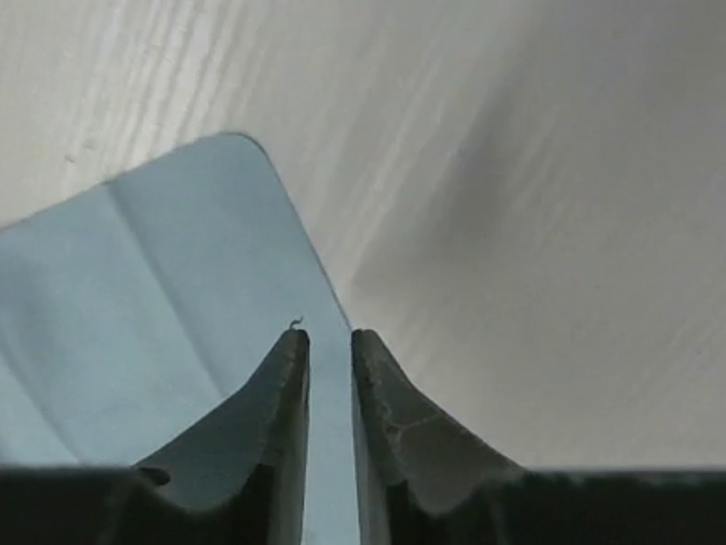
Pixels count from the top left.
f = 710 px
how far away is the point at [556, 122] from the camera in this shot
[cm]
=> 15 centimetres
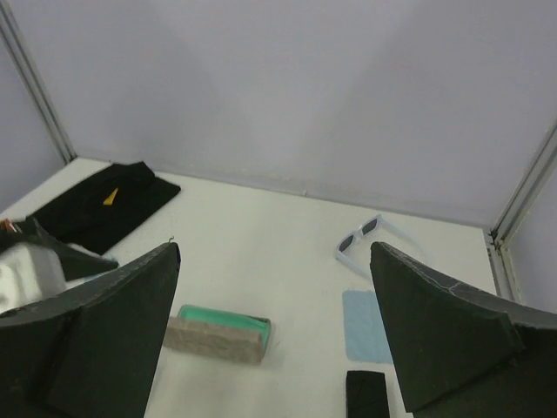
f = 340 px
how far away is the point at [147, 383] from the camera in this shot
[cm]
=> 11 centimetres
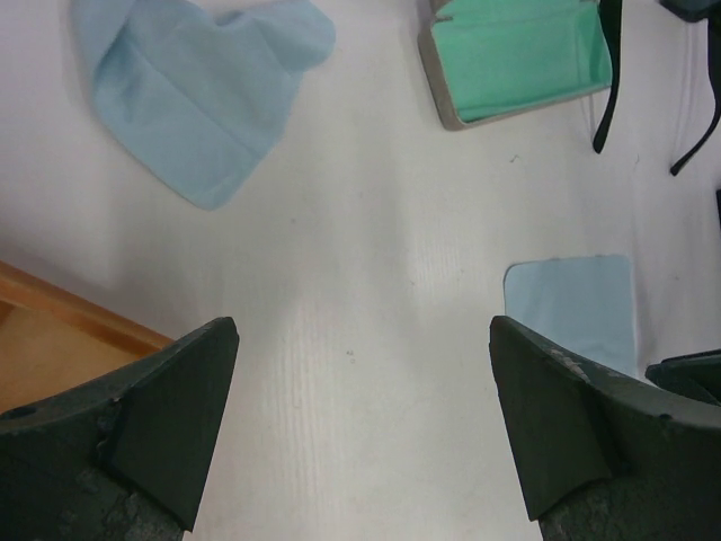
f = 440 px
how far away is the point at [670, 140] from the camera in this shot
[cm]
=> 39 centimetres
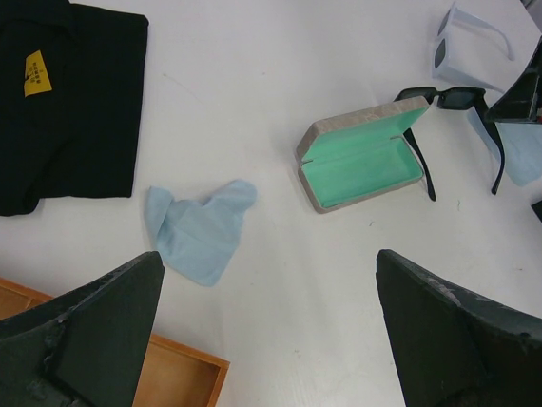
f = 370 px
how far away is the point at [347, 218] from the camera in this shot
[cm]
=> 45 centimetres
